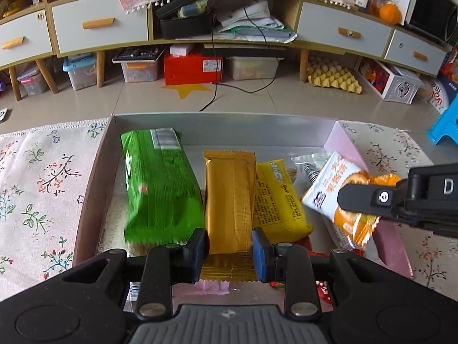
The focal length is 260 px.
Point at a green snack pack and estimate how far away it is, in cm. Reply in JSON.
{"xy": [158, 188], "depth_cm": 15.9}
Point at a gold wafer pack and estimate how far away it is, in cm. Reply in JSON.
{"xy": [229, 202], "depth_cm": 14.4}
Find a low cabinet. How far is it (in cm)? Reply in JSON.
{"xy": [98, 22], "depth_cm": 70.4}
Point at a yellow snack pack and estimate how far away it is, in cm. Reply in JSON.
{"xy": [278, 199], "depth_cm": 19.7}
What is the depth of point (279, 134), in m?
0.284
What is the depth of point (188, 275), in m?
0.096
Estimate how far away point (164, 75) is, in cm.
100.6
